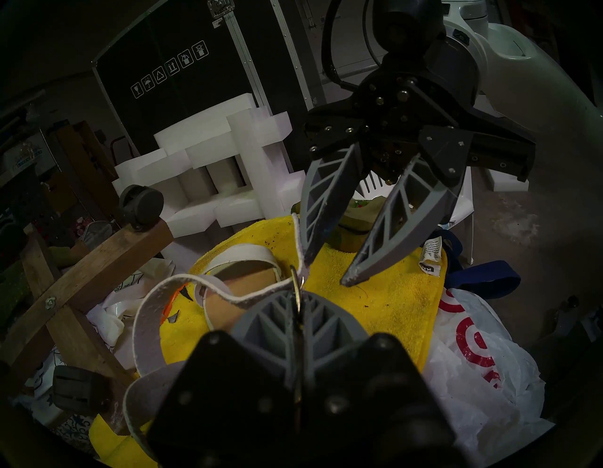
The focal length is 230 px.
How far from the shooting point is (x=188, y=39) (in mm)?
861

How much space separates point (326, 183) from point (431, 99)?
0.085m

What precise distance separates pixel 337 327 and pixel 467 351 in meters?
0.129

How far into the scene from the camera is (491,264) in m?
0.214

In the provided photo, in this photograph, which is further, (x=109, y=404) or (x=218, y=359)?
(x=109, y=404)

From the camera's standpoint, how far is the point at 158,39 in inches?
34.02

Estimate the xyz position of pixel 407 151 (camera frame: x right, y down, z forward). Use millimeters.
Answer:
(74, -55, 152)

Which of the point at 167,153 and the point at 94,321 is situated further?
the point at 167,153

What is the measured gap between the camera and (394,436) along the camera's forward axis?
43 mm

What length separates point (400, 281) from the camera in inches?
8.59

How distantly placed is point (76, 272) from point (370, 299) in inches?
12.57

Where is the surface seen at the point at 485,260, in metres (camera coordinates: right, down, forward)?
(1.006, 0.153, 1.128)

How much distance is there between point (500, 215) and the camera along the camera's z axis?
1335mm

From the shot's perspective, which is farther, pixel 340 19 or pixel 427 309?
pixel 340 19

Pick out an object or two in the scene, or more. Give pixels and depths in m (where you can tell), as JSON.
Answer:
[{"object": "shoe", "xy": [224, 277]}, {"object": "yellow towel", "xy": [385, 294], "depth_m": 0.211}]

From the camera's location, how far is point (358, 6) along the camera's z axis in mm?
2083

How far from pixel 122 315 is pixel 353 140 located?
0.298 meters

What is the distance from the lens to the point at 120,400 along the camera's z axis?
0.152 meters
